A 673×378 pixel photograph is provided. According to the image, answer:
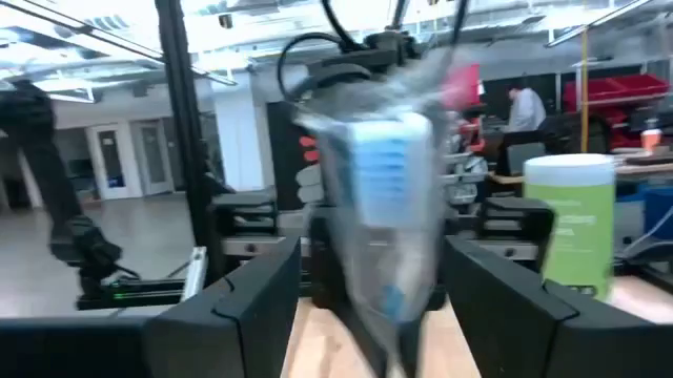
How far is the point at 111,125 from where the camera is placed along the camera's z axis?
4.94m

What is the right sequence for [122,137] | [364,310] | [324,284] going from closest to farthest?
[364,310], [324,284], [122,137]

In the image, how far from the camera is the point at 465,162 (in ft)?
6.83

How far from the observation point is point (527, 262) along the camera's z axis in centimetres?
18.5

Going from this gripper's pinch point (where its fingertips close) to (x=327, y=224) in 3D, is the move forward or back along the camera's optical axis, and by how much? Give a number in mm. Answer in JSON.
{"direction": "forward", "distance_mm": 58}

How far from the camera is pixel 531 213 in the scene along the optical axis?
0.18 meters

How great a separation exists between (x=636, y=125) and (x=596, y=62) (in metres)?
1.27

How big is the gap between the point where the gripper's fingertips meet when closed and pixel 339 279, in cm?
6.6

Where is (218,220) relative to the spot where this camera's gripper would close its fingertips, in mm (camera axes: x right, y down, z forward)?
(-76, -2, 75)

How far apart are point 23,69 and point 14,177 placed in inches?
57.78

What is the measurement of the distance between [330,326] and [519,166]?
1.91 metres

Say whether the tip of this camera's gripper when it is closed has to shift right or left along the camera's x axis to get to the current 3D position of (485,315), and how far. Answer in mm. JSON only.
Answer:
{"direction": "right", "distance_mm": 24}

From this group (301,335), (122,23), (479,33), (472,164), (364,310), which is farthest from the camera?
(479,33)

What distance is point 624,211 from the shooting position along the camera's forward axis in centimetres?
270.1

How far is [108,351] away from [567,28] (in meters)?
5.73

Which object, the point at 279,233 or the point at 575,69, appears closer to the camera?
the point at 279,233

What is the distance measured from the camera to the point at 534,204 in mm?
178

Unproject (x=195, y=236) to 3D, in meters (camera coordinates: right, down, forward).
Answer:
(-0.255, 0.082, 0.606)

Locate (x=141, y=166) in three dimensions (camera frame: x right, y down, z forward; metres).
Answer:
(-2.927, -0.364, 5.035)

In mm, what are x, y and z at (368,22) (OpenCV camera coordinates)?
(356, -1992, 4013)

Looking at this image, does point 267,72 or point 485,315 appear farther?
point 267,72

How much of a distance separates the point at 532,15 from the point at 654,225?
3.04 meters

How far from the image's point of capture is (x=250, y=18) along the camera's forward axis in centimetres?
414.9

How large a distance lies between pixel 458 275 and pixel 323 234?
0.08 m

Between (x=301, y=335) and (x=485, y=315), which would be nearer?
(x=485, y=315)

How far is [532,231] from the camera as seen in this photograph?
18.3 cm

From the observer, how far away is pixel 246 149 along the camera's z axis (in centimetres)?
521.0
